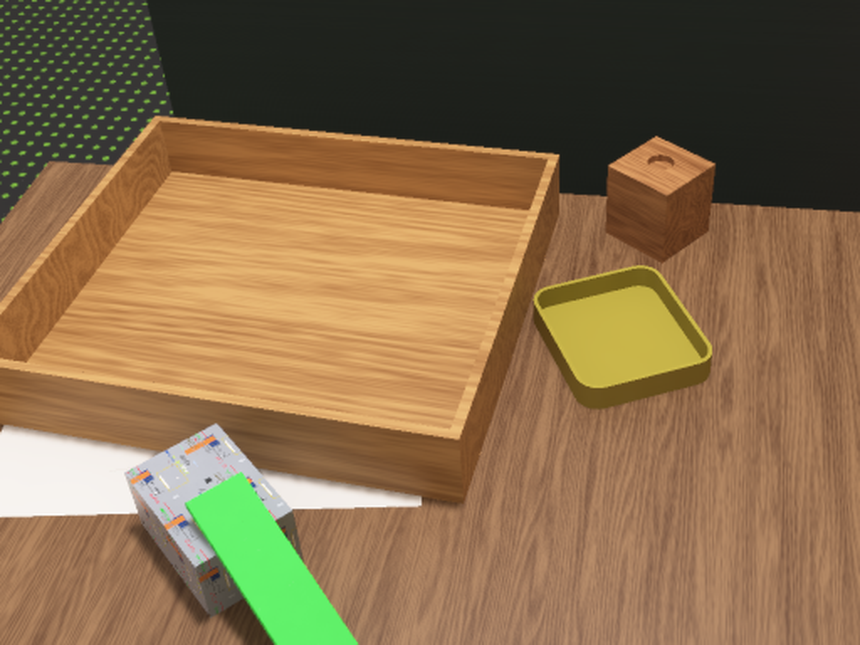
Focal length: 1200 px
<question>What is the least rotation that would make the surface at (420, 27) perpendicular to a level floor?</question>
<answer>about 0 degrees</answer>
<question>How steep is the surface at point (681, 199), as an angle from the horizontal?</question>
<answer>about 89 degrees</answer>
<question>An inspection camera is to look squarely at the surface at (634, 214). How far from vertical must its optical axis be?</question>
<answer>about 90 degrees</answer>
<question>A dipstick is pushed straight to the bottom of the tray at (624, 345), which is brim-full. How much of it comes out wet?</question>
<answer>about 0.8 inches</answer>
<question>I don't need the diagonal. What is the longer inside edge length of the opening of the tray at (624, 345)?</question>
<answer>about 4.8 inches</answer>
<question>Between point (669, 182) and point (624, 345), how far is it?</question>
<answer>about 6.0 inches</answer>
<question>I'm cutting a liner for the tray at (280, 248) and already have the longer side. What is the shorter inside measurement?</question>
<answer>about 13.3 inches</answer>
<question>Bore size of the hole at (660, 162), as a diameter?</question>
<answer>about 0.9 inches</answer>
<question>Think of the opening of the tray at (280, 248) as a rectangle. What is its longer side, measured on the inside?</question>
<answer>about 15.0 inches</answer>
